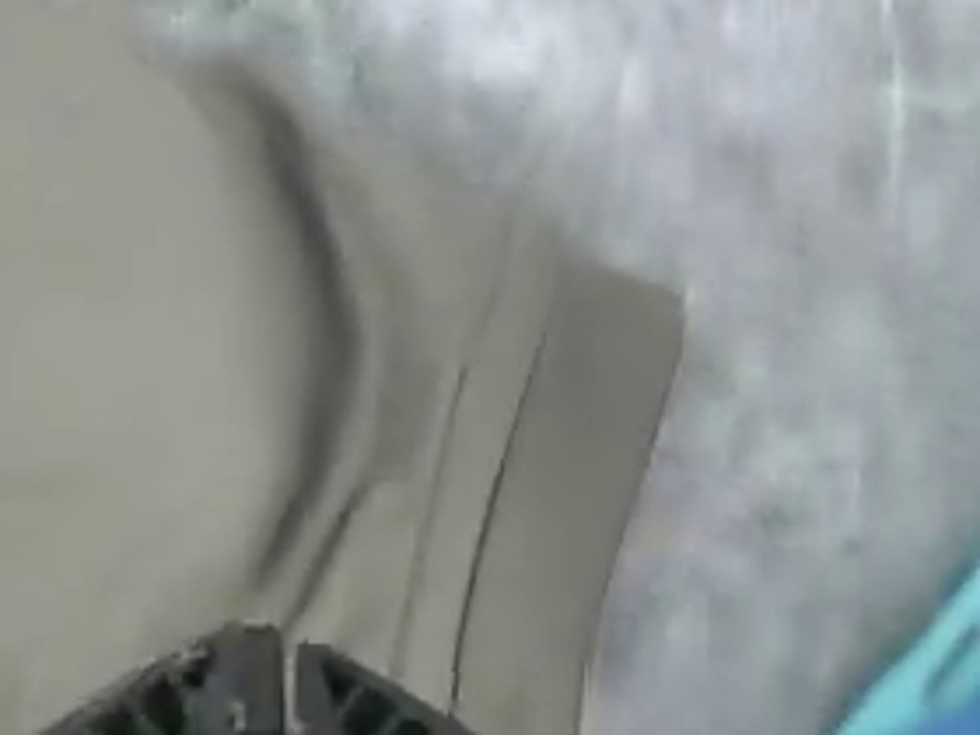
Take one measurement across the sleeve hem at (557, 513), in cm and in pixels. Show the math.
True size ≈ 1.9 cm
Edge pixels: (490, 497), (626, 531)
Apparent size = √((626 - 490)² + (531 - 497)²) = 140 px
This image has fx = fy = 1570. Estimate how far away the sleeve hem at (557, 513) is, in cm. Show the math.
Depth = focal length · true size / apparent size = 1570 · 1.9 / 140 = 21.3 cm
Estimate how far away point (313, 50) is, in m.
0.188
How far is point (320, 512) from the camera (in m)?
0.192
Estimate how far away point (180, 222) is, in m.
0.189
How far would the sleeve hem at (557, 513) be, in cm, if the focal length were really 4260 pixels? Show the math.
Depth = focal length · true size / apparent size = 4260 · 1.9 / 140 = 57.8 cm
